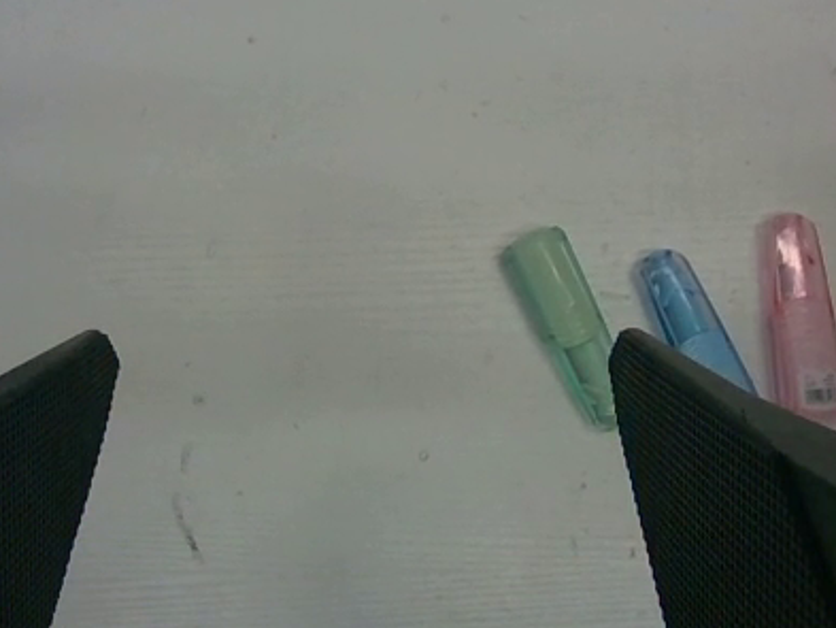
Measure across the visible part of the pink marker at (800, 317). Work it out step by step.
True span: about 2.5 cm
Opposite edges: (768, 321), (831, 314)
Apparent span = sqrt((831 - 768)^2 + (321 - 314)^2) = 63 px
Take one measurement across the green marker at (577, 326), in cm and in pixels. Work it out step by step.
True span: about 2.5 cm
Opposite edges: (545, 343), (600, 315)
Apparent span = sqrt((600 - 545)^2 + (343 - 315)^2) = 62 px
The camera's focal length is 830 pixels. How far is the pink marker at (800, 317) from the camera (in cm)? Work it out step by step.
Depth = focal length * true span / apparent span = 830 * 2.5 / 63 = 32.9 cm
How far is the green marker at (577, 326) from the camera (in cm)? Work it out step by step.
Depth = focal length * true span / apparent span = 830 * 2.5 / 62 = 33.5 cm
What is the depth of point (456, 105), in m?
0.36
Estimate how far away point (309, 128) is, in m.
0.35
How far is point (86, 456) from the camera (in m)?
0.14
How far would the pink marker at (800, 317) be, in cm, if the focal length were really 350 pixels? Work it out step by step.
Depth = focal length * true span / apparent span = 350 * 2.5 / 63 = 13.9 cm
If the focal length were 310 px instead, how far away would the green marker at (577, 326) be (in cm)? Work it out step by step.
Depth = focal length * true span / apparent span = 310 * 2.5 / 62 = 12.5 cm
